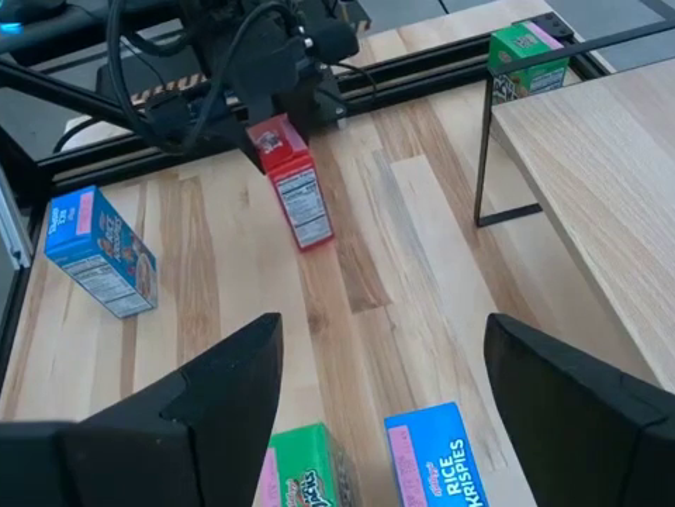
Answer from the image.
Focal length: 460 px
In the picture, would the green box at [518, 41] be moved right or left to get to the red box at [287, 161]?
Left.

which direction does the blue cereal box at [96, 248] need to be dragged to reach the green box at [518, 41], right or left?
Right.

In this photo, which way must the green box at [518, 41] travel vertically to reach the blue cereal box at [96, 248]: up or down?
Down.

